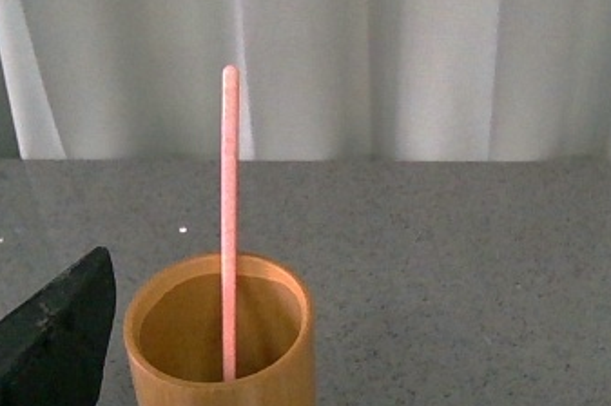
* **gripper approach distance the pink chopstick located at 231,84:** 21.9 cm
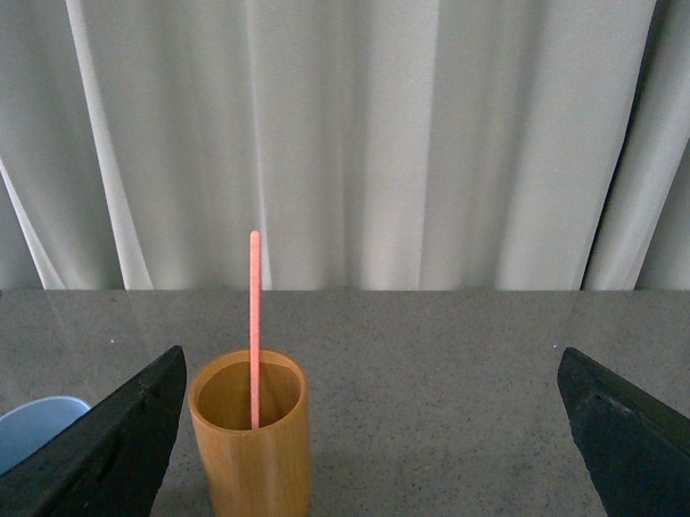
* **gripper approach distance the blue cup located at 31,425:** 14.7 cm
